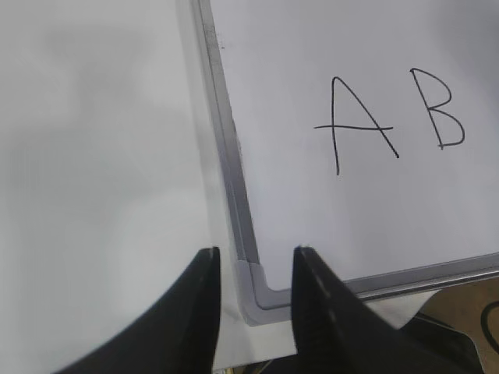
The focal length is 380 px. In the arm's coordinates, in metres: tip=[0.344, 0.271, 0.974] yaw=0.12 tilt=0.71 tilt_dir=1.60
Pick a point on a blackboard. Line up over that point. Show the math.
Blackboard: at (233, 168)
Where the gripper would land: (235, 300)
Gap right in the image ≈ -0.004 m
Gap up in the image ≈ 0.104 m
Image right, in the arm's axes = (cos(yaw), sin(yaw)) = (cos(0.12), sin(0.12)) = (0.993, 0.120)
Image up, in the arm's axes = (-sin(yaw), cos(yaw)) = (-0.120, 0.993)
Move = gap right × image right + gap up × image up = -0.004 × (0.993, 0.120) + 0.104 × (-0.120, 0.993) = (-0.016, 0.103) m
Target = tip + move = (0.344, 0.271) + (-0.016, 0.103) = (0.328, 0.374) m
Distance to move = √((-0.016)² + 0.103²) = 0.104 m
Lined up already (within 0.02 m)? 0.104 ≥ 0.02, so no
